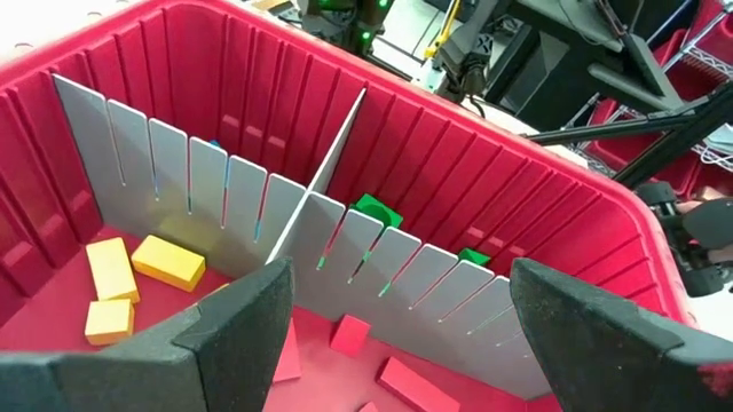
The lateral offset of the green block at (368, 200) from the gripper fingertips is 14 mm left.
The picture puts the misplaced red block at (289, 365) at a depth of 365 mm.
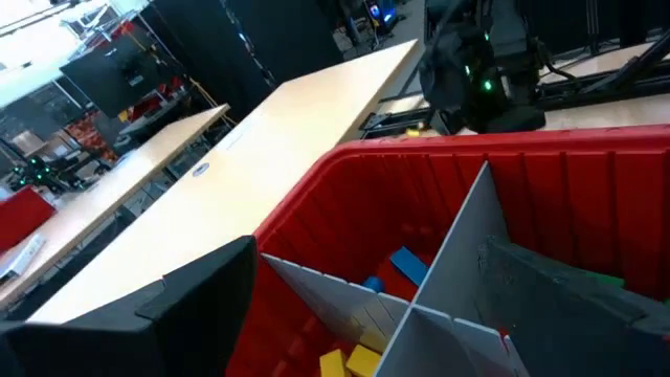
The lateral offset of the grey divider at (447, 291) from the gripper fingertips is 78 mm right.
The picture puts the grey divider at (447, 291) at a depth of 273 mm.
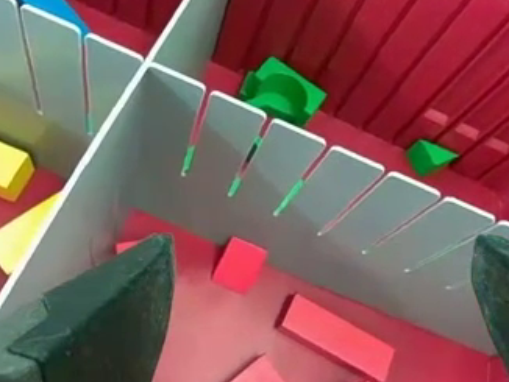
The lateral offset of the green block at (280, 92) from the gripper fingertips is 11 mm left.
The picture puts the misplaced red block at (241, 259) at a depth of 385 mm.
